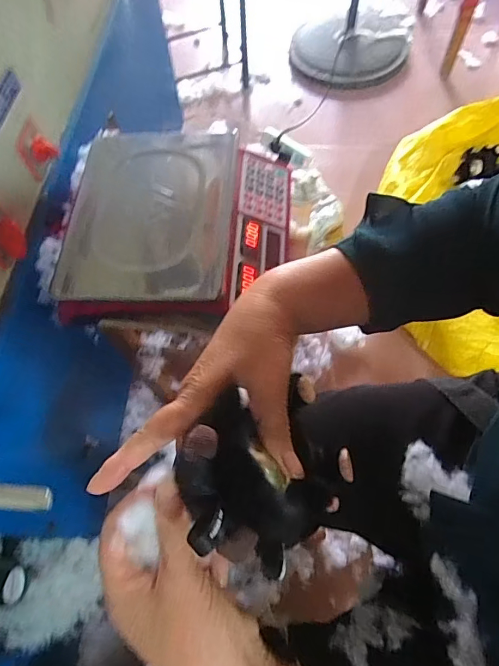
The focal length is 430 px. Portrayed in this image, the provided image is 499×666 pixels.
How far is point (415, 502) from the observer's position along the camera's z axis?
0.39m

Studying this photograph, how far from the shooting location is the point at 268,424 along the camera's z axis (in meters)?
0.27

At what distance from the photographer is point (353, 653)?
38.6 centimetres

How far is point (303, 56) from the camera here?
154.7cm

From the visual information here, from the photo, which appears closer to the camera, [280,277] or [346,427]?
[280,277]

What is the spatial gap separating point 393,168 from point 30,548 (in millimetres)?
1164

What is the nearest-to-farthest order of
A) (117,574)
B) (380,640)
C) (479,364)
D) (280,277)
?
(117,574), (280,277), (380,640), (479,364)

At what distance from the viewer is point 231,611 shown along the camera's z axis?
0.750ft

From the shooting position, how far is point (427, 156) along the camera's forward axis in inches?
47.99

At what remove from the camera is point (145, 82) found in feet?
4.35

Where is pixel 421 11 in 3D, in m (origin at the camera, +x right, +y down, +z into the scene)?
(0.663, -1.231, 1.733)

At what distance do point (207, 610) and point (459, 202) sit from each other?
32.7 cm

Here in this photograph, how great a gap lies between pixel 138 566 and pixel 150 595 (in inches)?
0.70

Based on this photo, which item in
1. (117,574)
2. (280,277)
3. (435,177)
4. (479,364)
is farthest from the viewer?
(435,177)

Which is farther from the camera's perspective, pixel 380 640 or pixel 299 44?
pixel 299 44

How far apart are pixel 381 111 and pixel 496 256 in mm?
1368

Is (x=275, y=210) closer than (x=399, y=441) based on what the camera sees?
No

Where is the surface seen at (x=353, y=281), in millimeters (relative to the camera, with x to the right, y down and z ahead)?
(74, -36, 310)

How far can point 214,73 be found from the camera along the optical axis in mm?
1501

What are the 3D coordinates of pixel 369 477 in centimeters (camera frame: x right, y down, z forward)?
(11.7, 14.1, 41.0)

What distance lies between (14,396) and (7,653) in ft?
1.16

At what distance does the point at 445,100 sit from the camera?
1.47 meters

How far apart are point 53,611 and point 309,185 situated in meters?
1.12
